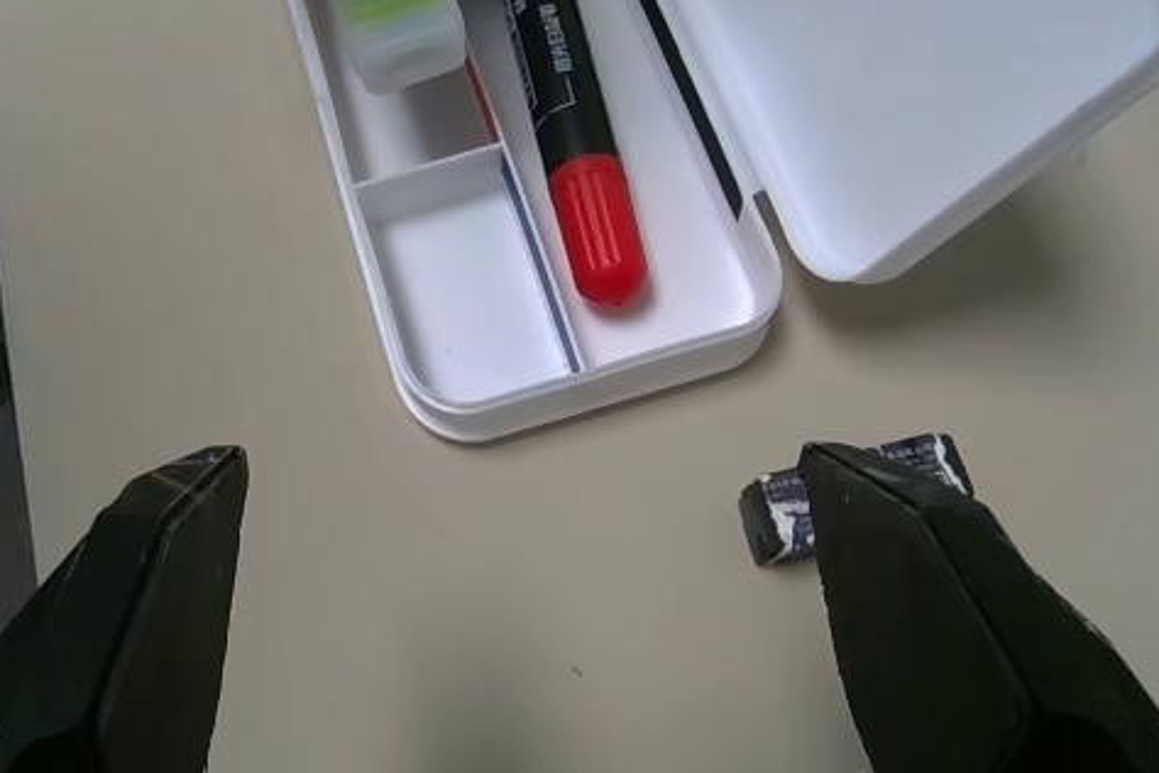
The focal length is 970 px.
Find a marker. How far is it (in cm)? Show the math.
Position in the image: (592, 199)
Edges: (526, 96), (594, 78)
Size in the image = √((594 - 526)² + (96 - 78)²) = 70 px
True size ≈ 1.6 cm
Distance = focal length × true size / size in the image = 970 × 1.6 / 70 = 22.2 cm
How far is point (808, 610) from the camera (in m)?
0.190
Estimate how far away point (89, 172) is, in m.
0.242
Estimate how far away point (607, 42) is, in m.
0.235
